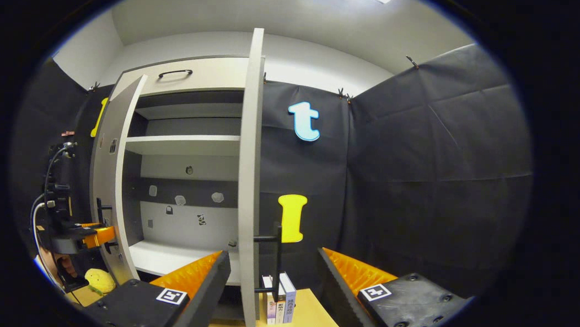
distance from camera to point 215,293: 8.2 cm.
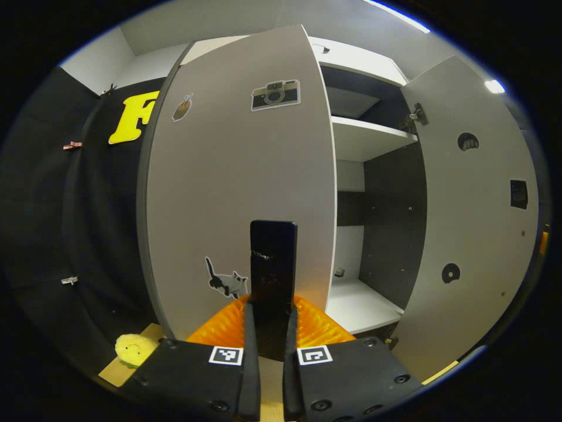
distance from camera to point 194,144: 20.5 cm.
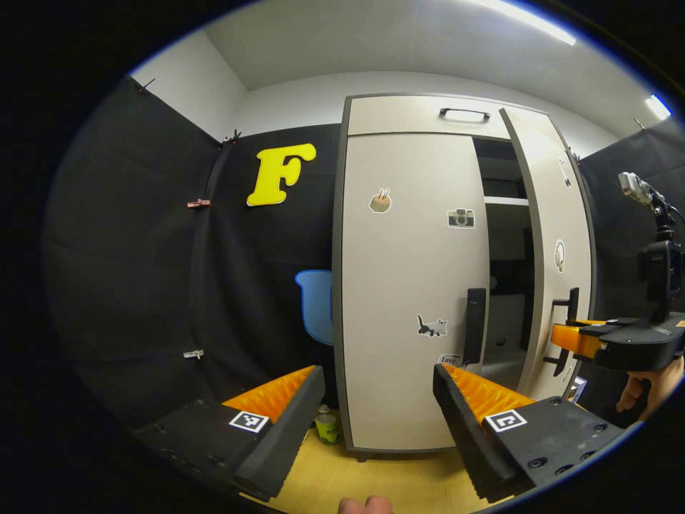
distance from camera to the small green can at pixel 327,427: 49.6 cm.
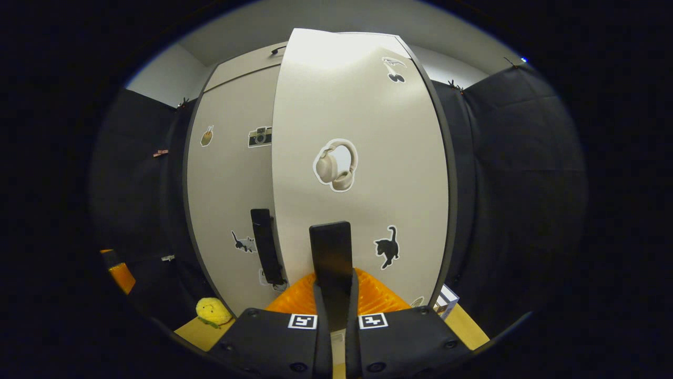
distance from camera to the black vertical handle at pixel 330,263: 9.8 cm.
